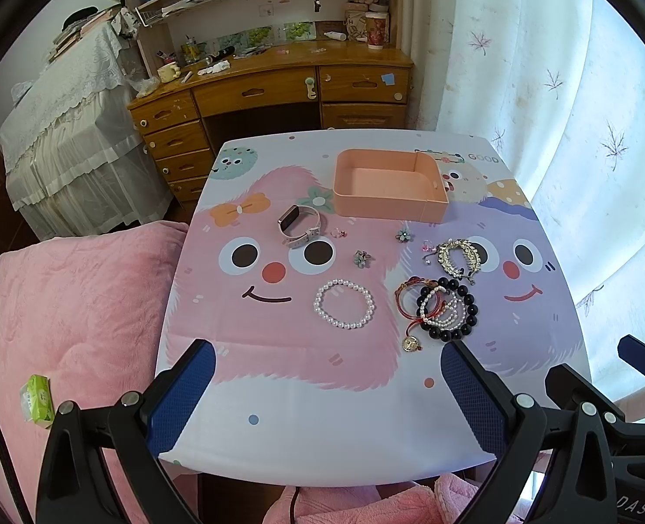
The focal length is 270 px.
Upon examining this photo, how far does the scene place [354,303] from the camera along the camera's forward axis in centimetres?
34.6

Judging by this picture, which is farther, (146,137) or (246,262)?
(146,137)

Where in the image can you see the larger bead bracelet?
(471, 302)

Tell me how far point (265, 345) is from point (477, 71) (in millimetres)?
743

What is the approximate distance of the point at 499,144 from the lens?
498mm

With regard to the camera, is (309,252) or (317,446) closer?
(317,446)

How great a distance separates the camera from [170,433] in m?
0.07

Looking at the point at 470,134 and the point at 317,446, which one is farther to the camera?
the point at 470,134

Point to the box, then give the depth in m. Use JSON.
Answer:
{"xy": [390, 200], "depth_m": 0.382}

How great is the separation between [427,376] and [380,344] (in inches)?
2.87

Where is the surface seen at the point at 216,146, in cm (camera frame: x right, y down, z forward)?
(-48.3, -52.9, 107.8)

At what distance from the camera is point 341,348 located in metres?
0.32

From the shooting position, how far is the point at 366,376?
0.29 metres

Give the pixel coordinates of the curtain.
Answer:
[558,115]

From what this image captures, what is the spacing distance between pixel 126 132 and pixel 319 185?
1.15 meters

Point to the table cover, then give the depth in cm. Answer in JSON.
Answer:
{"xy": [327, 429], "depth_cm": 26.3}

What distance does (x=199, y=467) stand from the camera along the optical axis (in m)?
0.24

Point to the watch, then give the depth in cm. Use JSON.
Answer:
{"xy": [298, 226], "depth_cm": 42.1}

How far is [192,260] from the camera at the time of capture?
0.40 m

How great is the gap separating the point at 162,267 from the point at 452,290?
63.7 centimetres

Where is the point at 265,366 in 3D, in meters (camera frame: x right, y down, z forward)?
(-0.070, 0.128, 0.308)

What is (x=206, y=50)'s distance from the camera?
1024 mm
